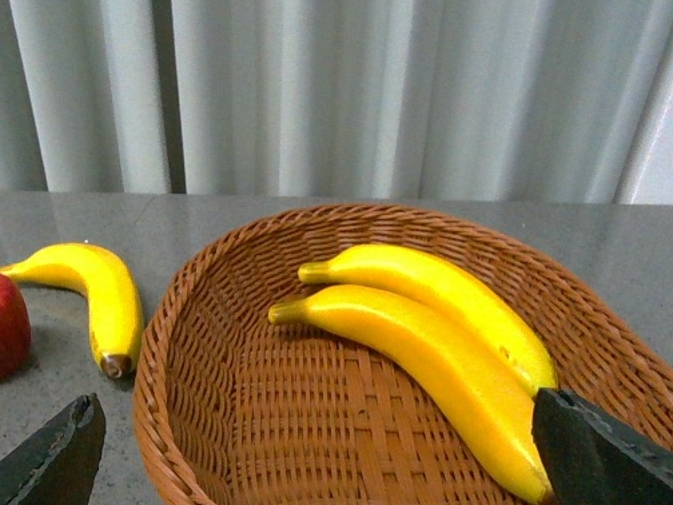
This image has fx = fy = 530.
Approach-axis distance from fingertips to the banana at [426, 278], please.
[a] 11.4 centimeters
[b] 24.5 centimeters
[c] 52.5 centimeters
[d] 112.6 centimeters
=> b
Starting from the current fingertip position, how should the arm move in the gripper frame to reach the brown wicker basket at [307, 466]?
[a] right: 1.6 centimeters, down: 14.9 centimeters, forward: 11.5 centimeters
[b] right: 1.6 centimeters, up: 14.9 centimeters, forward: 11.5 centimeters
=> a
Looking at the image, how far left or right of the fingertips is the banana at [426, 278]?
[a] left: 10.6 centimeters
[b] right: 10.6 centimeters
=> b
